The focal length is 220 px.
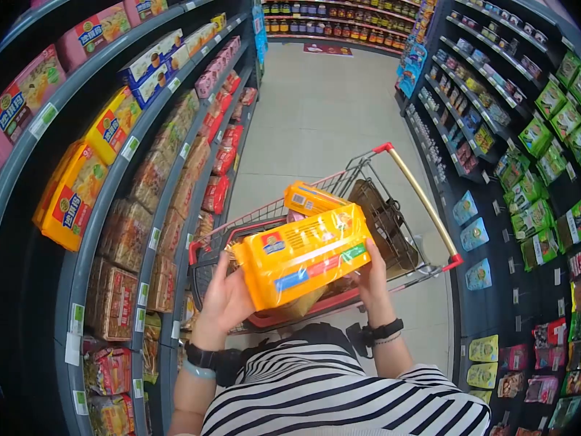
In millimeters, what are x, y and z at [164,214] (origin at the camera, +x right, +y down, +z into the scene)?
(-470, -14, 738)

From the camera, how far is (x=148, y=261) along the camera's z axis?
0.64 meters

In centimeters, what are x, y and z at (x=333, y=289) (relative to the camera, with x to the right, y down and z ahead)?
(14.8, 24.9, 74.1)

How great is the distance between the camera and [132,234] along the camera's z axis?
1.862 feet

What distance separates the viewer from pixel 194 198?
103.1 cm

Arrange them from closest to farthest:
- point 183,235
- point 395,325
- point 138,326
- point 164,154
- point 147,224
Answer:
point 395,325, point 138,326, point 147,224, point 164,154, point 183,235

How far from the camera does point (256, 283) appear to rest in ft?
1.11

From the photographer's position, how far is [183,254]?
922mm

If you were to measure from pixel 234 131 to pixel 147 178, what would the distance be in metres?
0.98

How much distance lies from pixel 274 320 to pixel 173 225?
0.63 metres

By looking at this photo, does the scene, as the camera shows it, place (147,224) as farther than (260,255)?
Yes

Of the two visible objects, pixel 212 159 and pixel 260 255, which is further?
pixel 212 159

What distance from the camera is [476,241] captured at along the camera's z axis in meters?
1.05

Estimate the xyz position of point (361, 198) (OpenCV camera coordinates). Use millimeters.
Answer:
(251, -68, 765)

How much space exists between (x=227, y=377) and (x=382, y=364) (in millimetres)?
285

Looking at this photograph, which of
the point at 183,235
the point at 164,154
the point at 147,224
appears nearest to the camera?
the point at 147,224

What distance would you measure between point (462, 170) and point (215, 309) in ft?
5.22

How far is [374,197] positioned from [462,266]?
103.0 cm

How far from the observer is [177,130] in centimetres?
77.9

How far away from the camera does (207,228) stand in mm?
1173

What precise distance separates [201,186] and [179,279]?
1.572 ft

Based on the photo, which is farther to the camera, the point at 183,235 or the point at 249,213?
the point at 183,235

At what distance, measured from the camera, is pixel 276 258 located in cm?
35.2
